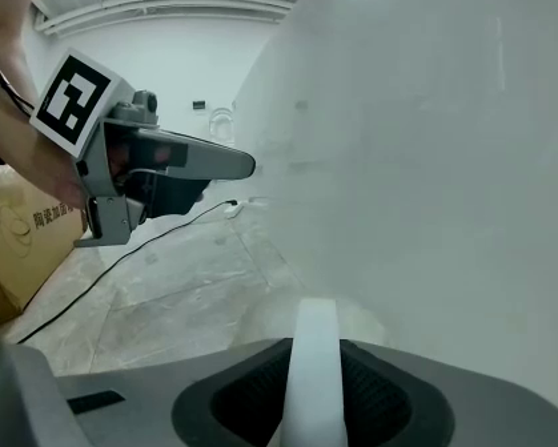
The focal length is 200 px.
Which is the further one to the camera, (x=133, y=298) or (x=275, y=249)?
(x=275, y=249)

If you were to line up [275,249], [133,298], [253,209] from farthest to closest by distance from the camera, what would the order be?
1. [253,209]
2. [275,249]
3. [133,298]

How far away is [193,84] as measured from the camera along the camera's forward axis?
260.3 cm

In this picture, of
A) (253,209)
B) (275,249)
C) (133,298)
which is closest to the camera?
(133,298)

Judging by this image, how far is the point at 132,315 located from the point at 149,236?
50.3cm

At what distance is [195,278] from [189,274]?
1.09 inches

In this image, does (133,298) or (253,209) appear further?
(253,209)

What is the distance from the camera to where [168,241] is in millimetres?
749

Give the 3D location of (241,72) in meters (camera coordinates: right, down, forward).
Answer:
(-0.633, -2.289, 2.765)

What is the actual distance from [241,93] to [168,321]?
2.595 ft

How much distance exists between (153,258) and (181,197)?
559 mm

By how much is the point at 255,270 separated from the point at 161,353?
0.960ft

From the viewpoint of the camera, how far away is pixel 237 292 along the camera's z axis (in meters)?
0.45

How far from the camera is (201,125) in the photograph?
2810mm

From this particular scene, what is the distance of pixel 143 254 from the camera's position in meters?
0.66

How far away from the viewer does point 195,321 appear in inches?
14.61

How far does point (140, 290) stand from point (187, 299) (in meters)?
0.15

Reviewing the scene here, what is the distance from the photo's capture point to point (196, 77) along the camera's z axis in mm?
2588

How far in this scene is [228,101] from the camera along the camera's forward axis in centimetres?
283.5

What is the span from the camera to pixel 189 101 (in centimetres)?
265.9

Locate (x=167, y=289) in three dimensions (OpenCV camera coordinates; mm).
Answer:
(-283, 158, 472)

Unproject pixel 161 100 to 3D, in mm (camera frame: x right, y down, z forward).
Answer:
(-1682, -1722, 2525)
